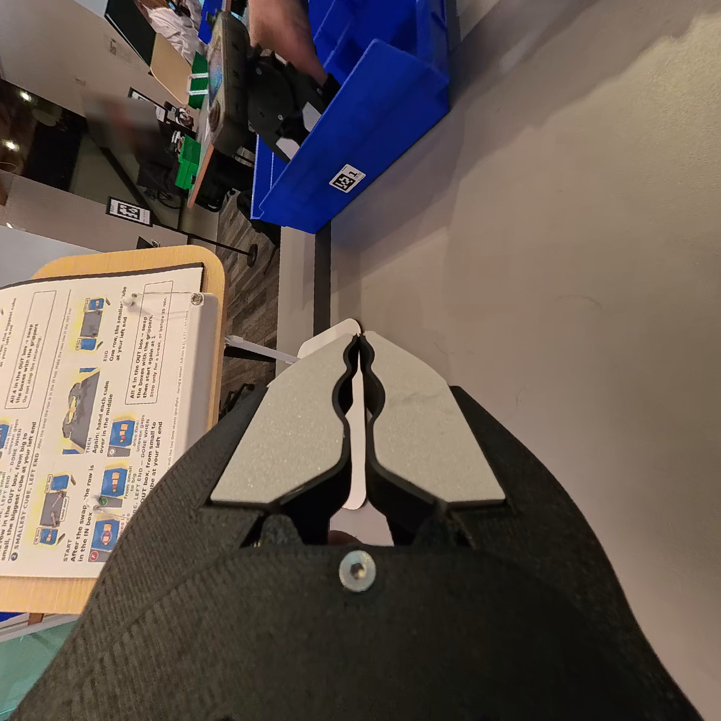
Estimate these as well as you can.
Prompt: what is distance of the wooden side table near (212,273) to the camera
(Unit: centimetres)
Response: 31.5 cm.

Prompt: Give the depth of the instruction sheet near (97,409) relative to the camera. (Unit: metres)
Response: 0.289 m.

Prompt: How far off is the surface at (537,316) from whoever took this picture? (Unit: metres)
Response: 0.214 m.

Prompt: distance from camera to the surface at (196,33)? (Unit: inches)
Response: 94.2 in.

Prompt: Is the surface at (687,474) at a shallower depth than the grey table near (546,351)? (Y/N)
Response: Y.

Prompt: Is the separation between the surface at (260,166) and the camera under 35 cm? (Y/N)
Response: N.

